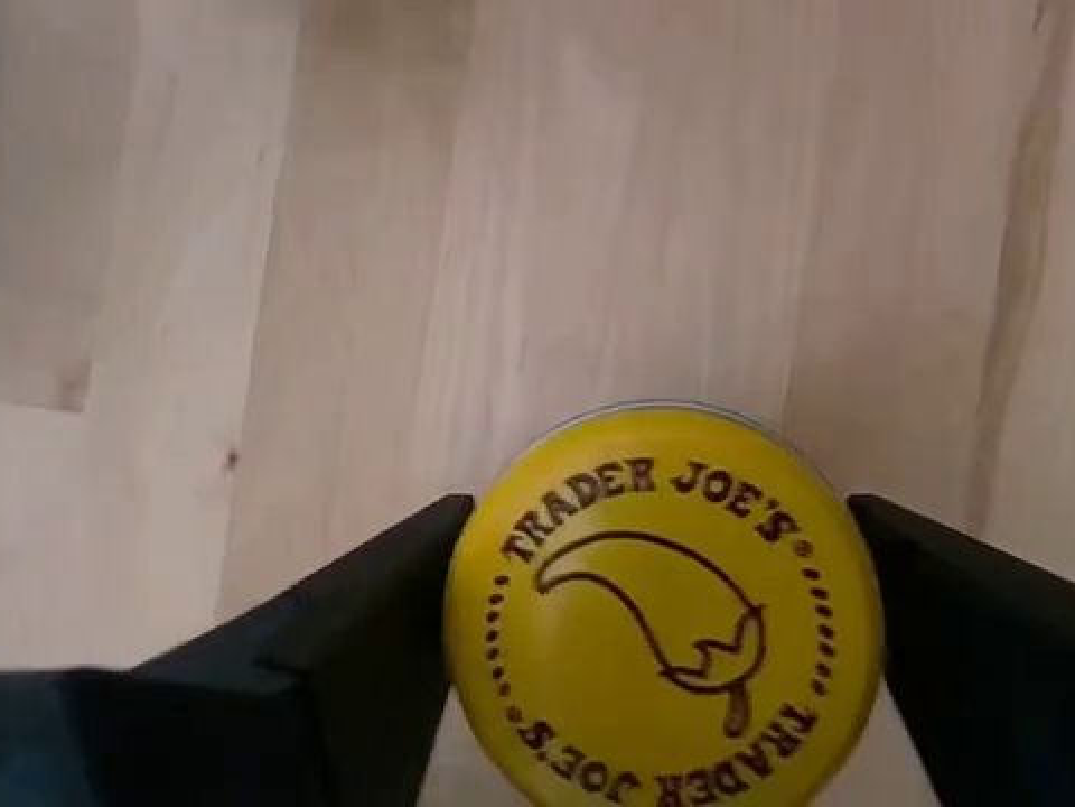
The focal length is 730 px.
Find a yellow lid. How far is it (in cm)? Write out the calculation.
Location: (664, 615)
Edges: (446, 606), (879, 606)
Apparent size = 879 - 446 = 433 px
Physical size ≈ 4.7 cm
Distance = focal length * physical size / apparent size = 730 * 4.7 / 433 = 7.9 cm
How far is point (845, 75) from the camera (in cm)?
17.8
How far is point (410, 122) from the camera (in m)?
0.188
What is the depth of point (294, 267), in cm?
19.0
